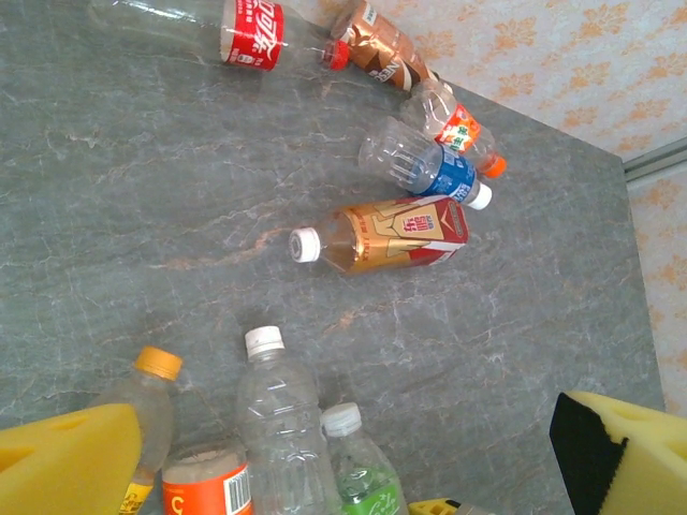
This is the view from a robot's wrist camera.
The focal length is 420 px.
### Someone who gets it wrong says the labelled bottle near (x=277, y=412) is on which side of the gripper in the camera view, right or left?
right

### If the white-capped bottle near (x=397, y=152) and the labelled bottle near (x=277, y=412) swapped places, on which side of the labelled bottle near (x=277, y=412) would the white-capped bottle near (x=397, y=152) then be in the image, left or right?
left

